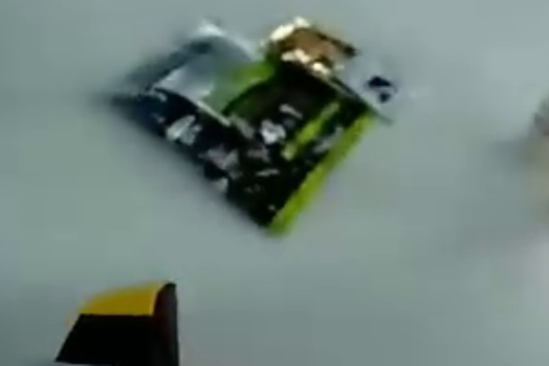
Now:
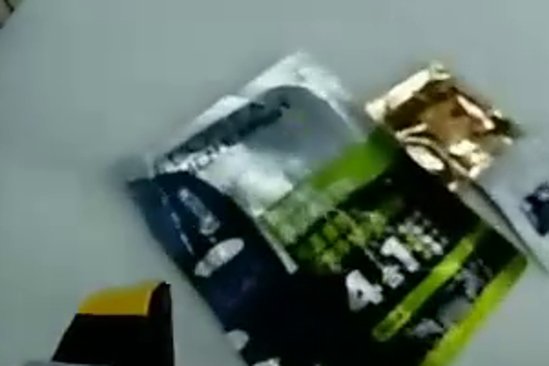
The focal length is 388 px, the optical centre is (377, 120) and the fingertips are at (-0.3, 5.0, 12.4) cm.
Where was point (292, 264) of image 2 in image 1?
[226, 120]
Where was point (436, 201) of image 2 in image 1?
[311, 85]
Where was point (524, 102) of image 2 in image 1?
[364, 35]
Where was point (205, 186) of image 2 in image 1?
[161, 91]
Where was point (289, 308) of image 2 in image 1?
[228, 144]
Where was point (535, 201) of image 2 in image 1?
[373, 85]
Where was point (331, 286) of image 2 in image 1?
[252, 130]
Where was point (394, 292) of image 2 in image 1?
[292, 130]
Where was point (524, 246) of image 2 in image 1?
[370, 107]
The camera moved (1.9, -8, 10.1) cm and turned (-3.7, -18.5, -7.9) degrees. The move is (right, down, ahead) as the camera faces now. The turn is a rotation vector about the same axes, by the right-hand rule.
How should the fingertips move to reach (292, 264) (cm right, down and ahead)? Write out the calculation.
Match in image 1: (226, 120)
Lens distortion: large, but it has little effect on this depth
Without the rotation = (226, 120) rotated by (3.7, 18.5, 7.9) degrees = (361, 84)
Disparity in y = 84 - 264 = -180 px
Pixels from centre = 84 - 120 = -36 px
Depth = (focal length · move down - pixels from centre · move ahead) / disparity = (388 · (-8) - (-36) · 10.1) / (-180) = (-3104 - (-363.6)) / (-180) = -2740.4 / (-180) = 15.2 cm
Right of the camera ≈ -3.6 cm
Down from the camera ≈ 6.1 cm
Offset = (right, down, depth) - fingertips = (-3.6, 6.1, 15.2) - (-0.3, 5.0, 12.4) = (-3.3, 1.1, 2.8) cm
Would the fingertips close on that exact spot? no
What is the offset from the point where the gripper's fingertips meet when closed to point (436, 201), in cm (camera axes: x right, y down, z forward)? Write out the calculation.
Match in image 1: (311, 85)
Lens distortion: small
Without the rotation = (311, 85) rotated by (3.7, 18.5, 7.9) degrees = (444, 59)
Disparity in y = 59 - 201 = -142 px
Pixels from centre = 59 - 120 = -61 px
Depth = (focal length · move down - pixels from centre · move ahead) / disparity = (388 · (-8) - (-61) · 10.1) / (-142) = (-3104 - (-616.1)) / (-142) = -2487.9 / (-142) = 17.5 cm
Right of the camera ≈ 2.8 cm
Down from the camera ≈ 3.8 cm
Offset = (right, down, depth) - fingertips = (2.8, 3.8, 17.5) - (-0.3, 5.0, 12.4) = (3.1, -1.2, 5.1) cm
Would the fingertips close on that exact spot? no
